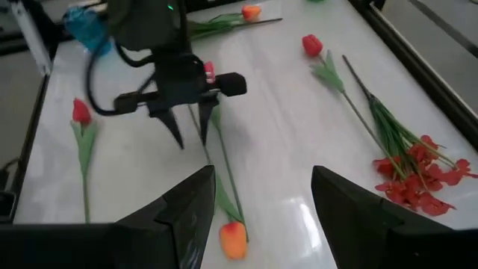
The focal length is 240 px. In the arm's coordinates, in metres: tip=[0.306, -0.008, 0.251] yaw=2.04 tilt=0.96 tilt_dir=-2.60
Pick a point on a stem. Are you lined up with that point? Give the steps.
Stem: at (357, 113)
Where the gripper would land, going straight down: (270, 255)
Offset right in the image ≈ 0.163 m
Offset up in the image ≈ 0.217 m
Image right, in the arm's axes = (cos(yaw), sin(yaw)) = (cos(2.04), sin(2.04)) = (-0.452, 0.892)
Image up, in the arm's axes = (-sin(yaw), cos(yaw)) = (-0.892, -0.452)
Move = offset right × image right + offset up × image up = 0.163 × (-0.452, 0.892) + 0.217 × (-0.892, -0.452) = (-0.267, 0.047) m
New position = tip + move = (0.306, -0.008) + (-0.267, 0.047) = (0.039, 0.039) m
Length of the move = √((-0.267)² + 0.047²) = 0.271 m
Lined up (within 0.02 m)? 0.271 ≥ 0.02, so no
